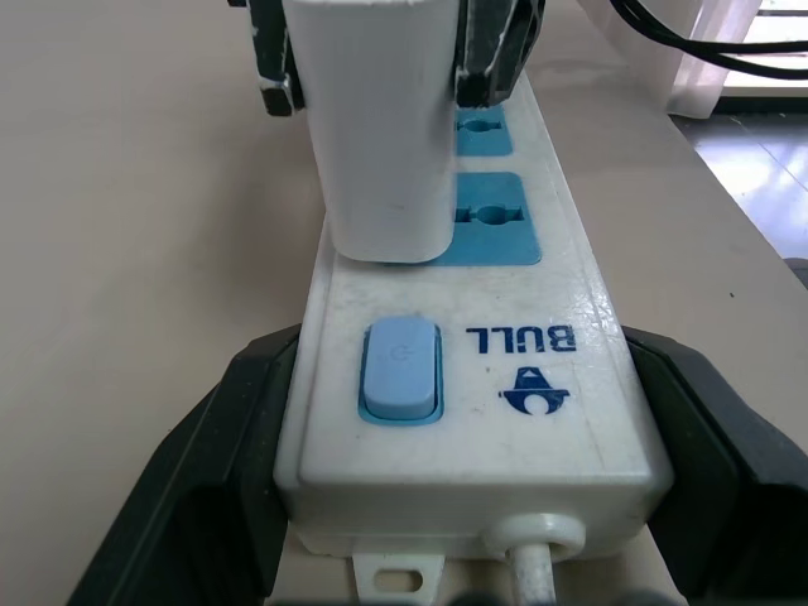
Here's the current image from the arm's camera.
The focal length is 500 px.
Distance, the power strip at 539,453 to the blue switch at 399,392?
Just about 0.9 in.

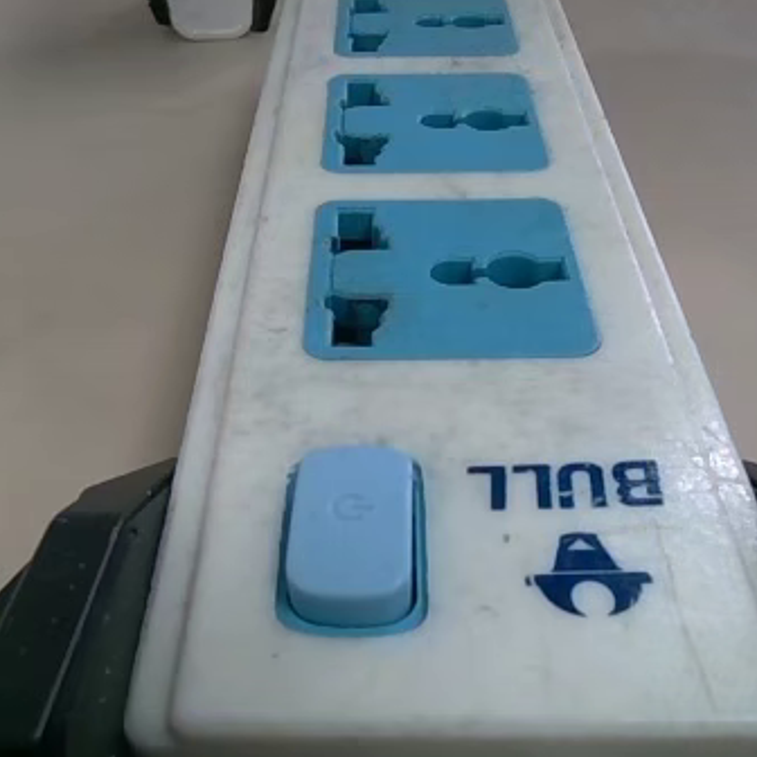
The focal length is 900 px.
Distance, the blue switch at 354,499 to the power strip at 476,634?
Just about 0.6 in.

